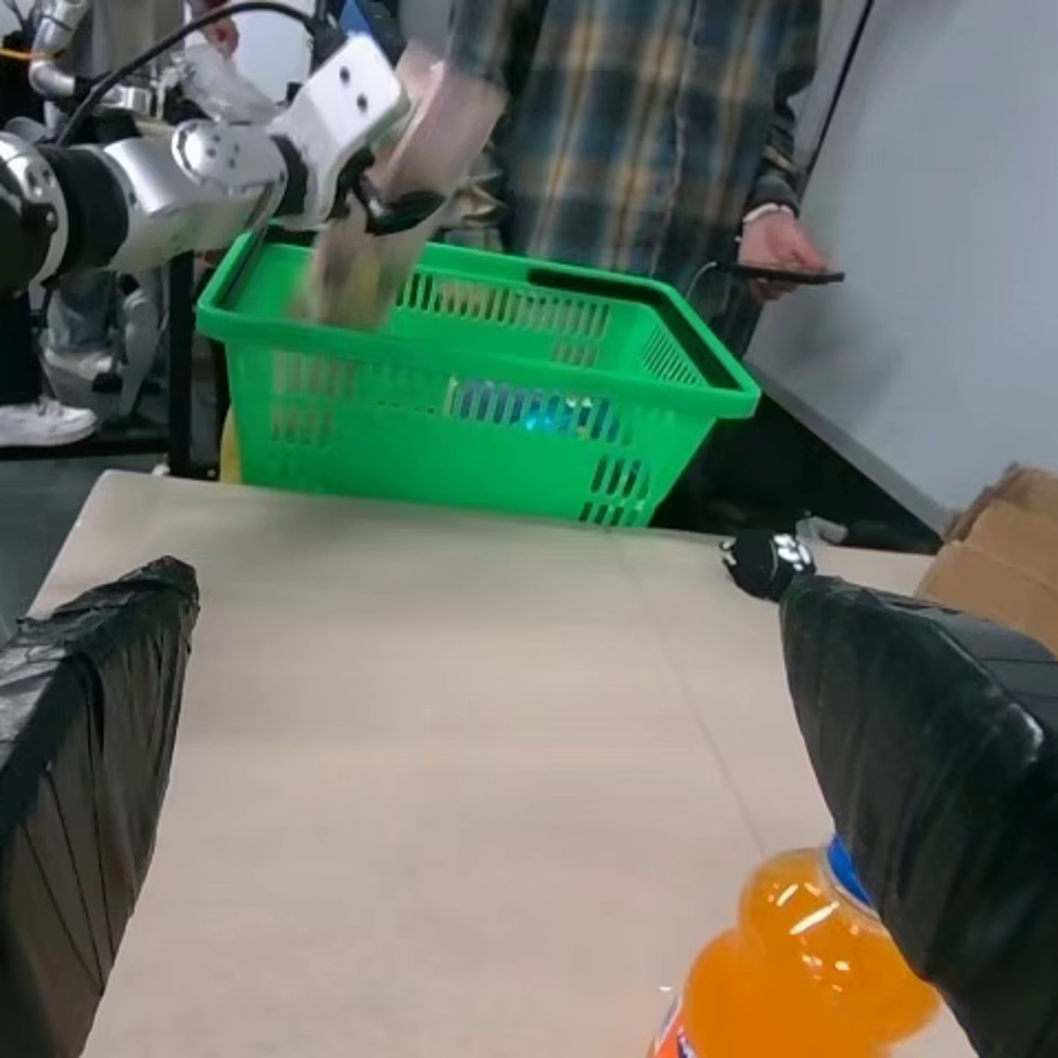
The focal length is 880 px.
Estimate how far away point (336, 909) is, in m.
0.358
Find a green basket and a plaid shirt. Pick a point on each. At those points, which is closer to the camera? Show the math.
Green basket: pixel (523, 386), depth ≈ 60.3 cm
Plaid shirt: pixel (644, 133), depth ≈ 92.8 cm
Compare the depths: 60.3 < 92.8
Closer: green basket
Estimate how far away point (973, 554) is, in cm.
50.7
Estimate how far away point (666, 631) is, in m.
0.558
